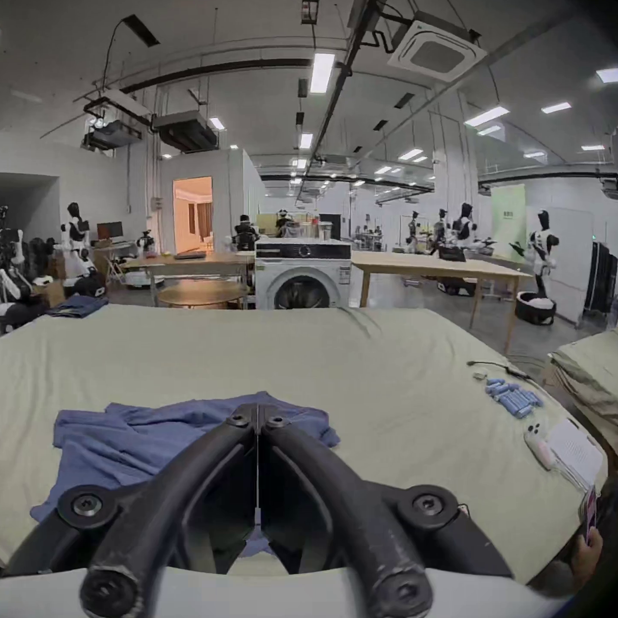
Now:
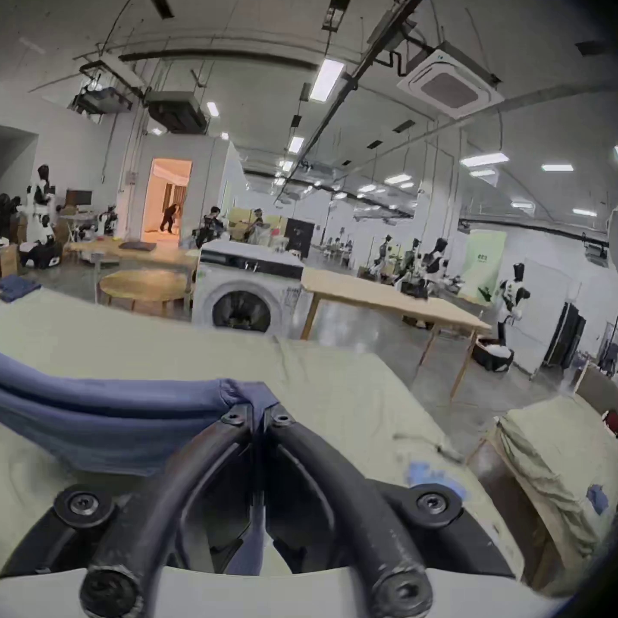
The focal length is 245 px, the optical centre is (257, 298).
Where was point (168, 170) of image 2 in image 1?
[187, 192]
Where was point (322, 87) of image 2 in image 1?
[319, 80]
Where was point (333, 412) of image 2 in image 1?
[414, 352]
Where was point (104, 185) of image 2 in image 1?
[131, 214]
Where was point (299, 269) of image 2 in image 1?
[347, 248]
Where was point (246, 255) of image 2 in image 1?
[298, 243]
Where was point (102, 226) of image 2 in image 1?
[141, 251]
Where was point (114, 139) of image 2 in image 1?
[132, 169]
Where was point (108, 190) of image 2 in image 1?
[136, 219]
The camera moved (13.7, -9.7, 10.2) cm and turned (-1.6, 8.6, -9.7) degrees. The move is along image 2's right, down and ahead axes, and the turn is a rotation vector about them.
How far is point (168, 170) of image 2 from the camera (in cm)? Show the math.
In image 1: (187, 192)
Lens distortion: too large to triangulate
Depth by eye ~ 569.3 cm
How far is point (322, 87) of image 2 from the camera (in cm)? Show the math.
In image 1: (319, 80)
Lens distortion: too large to triangulate
Depth by eye ~ 267.1 cm
